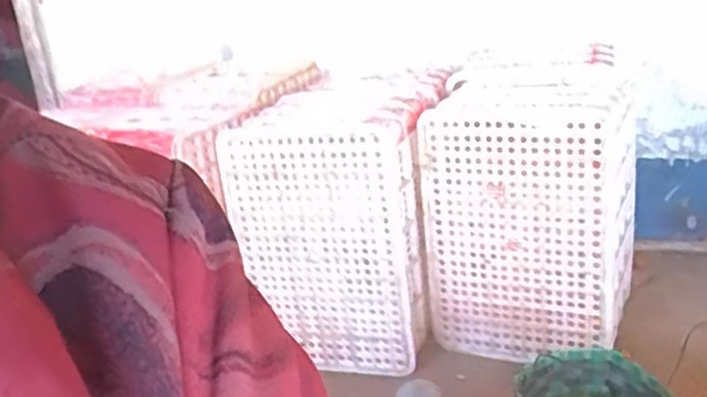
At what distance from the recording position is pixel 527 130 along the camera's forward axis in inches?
46.75

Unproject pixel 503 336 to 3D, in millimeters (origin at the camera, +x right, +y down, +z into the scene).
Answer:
(285, 263, 1375)

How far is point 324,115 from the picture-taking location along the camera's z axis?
55.60 inches

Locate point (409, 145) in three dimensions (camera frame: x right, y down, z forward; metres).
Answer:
(0.100, -0.095, 1.292)

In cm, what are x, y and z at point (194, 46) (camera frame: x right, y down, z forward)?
(-44.5, -42.6, 201.9)

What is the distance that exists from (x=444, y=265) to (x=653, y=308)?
52.0 cm

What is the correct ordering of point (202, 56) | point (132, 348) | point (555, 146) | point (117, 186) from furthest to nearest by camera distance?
point (202, 56) → point (555, 146) → point (117, 186) → point (132, 348)

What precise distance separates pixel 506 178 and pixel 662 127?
0.694 m

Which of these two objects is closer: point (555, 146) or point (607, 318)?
point (555, 146)

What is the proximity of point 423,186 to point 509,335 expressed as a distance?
336 mm

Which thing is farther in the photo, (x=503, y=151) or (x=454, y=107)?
(x=454, y=107)

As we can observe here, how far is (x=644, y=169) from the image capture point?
1768 mm

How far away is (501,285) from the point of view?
133.5 centimetres

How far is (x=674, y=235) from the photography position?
1875 mm

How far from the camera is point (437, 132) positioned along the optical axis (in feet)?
4.125

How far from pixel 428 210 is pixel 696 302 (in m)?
0.651

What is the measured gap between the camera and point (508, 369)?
1.384 meters

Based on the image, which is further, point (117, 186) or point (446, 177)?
point (446, 177)

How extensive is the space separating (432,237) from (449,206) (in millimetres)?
77

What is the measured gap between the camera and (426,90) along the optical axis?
1.459 meters

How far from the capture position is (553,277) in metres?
1.296

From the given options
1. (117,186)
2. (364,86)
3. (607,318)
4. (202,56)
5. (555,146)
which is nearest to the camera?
(117,186)

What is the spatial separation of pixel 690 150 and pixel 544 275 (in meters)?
0.652
